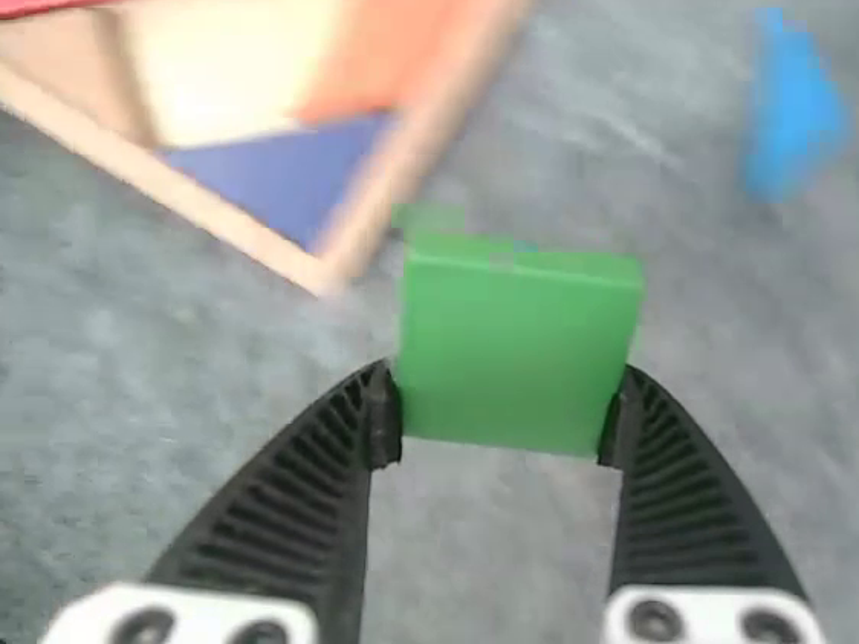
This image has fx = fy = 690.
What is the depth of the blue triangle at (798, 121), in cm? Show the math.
True span ≈ 4.7 cm
Opposite edges: (790, 193), (808, 33)
Span in pixels = √((808 − 790)² + (193 − 33)²) = 161 px
Distance = focal length × true span / span in pixels = 690 × 4.7 / 161 = 20.1 cm
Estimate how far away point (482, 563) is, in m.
0.240
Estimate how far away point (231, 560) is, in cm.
8.2
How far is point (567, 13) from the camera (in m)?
0.195
